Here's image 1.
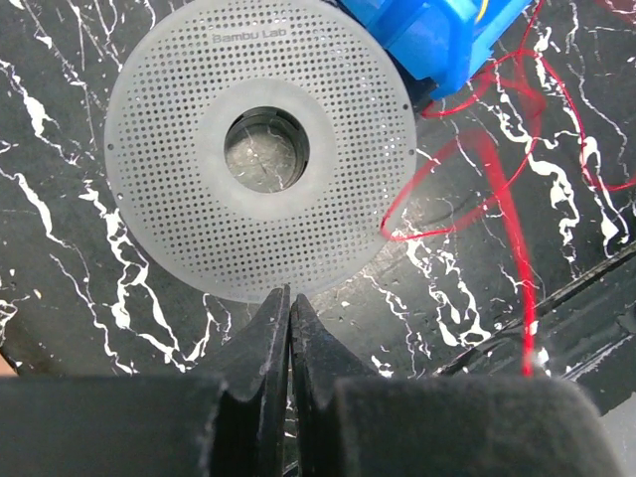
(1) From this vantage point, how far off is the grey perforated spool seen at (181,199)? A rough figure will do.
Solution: approximately 267 millimetres
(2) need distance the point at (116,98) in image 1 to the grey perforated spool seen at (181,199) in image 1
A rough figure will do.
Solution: approximately 70 millimetres
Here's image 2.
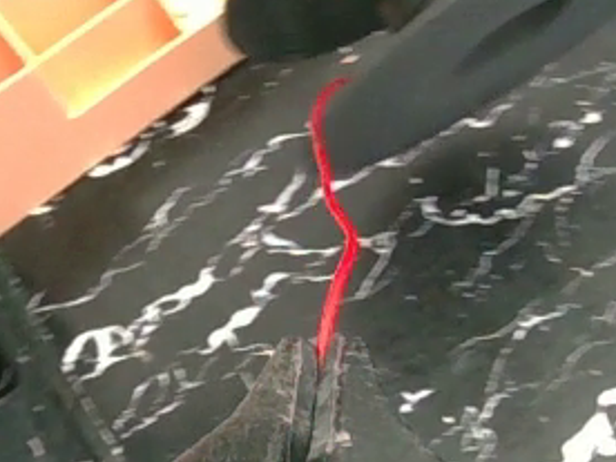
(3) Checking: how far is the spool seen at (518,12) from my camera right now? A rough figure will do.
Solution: approximately 306 millimetres
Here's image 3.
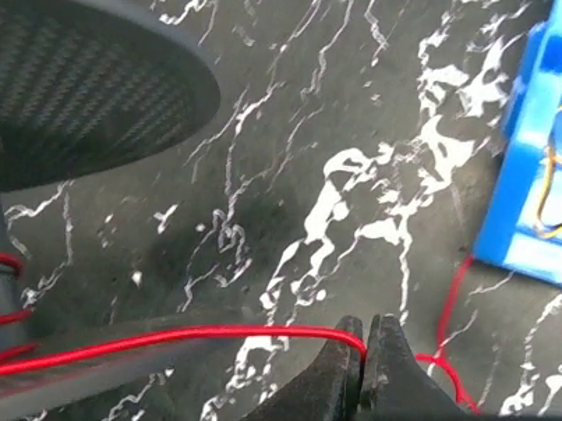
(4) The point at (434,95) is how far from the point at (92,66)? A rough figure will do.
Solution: approximately 194 millimetres
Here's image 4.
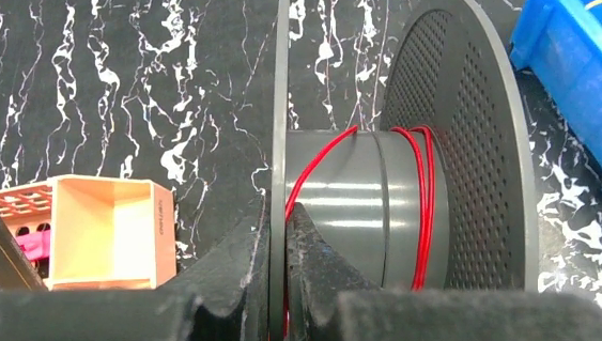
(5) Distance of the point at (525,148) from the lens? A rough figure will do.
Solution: approximately 120 millimetres
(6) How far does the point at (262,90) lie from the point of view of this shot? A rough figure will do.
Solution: approximately 463 millimetres
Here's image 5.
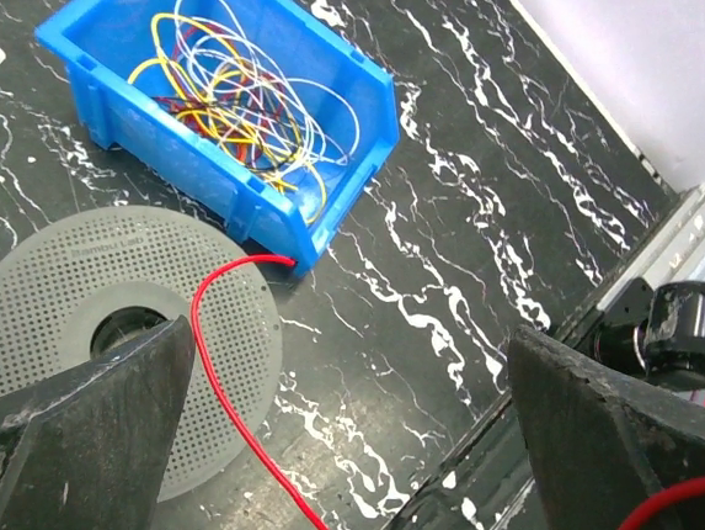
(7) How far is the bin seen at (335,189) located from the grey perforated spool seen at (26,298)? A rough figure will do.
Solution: approximately 262 millimetres
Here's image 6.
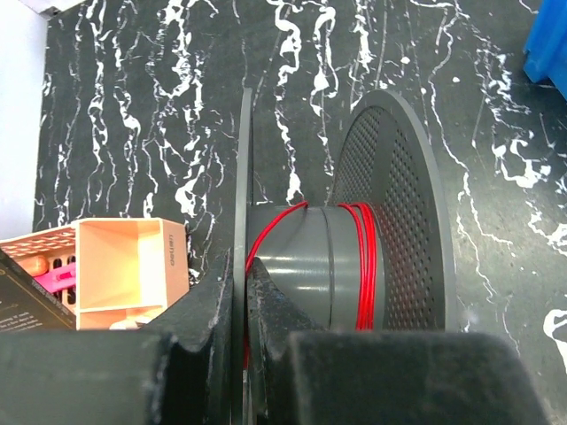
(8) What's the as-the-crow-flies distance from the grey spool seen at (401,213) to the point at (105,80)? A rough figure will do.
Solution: approximately 496 millimetres
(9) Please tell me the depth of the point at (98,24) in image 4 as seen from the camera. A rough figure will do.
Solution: approximately 534 millimetres
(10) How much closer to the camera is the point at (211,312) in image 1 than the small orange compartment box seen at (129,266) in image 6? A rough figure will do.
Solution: 57 millimetres
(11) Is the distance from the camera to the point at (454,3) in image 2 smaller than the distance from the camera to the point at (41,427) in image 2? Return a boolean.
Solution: true
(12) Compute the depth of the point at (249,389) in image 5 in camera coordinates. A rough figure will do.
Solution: approximately 370 millimetres
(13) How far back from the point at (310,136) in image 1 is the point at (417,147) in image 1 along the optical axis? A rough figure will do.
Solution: approximately 83 millimetres
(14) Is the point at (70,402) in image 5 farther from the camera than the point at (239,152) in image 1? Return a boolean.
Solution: false
